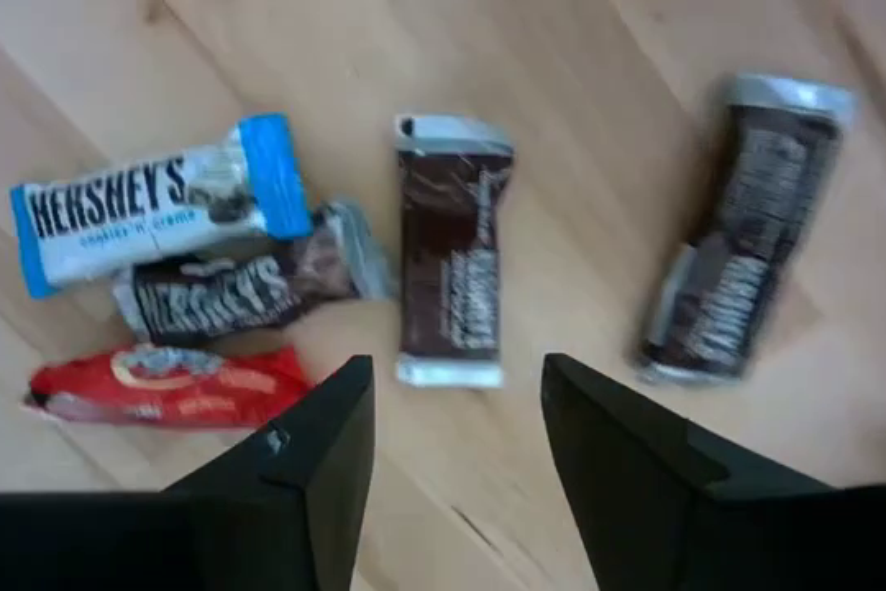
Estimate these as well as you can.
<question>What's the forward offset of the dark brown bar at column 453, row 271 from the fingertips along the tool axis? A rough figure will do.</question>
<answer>43mm</answer>
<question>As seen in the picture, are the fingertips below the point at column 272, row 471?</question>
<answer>No</answer>
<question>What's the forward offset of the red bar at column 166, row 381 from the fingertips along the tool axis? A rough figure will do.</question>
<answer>39mm</answer>
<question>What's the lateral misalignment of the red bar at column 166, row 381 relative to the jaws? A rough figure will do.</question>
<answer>Left by 84mm</answer>
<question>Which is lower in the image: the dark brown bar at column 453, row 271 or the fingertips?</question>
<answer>The fingertips</answer>
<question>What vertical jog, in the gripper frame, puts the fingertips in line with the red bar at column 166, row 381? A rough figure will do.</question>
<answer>Down by 23mm</answer>
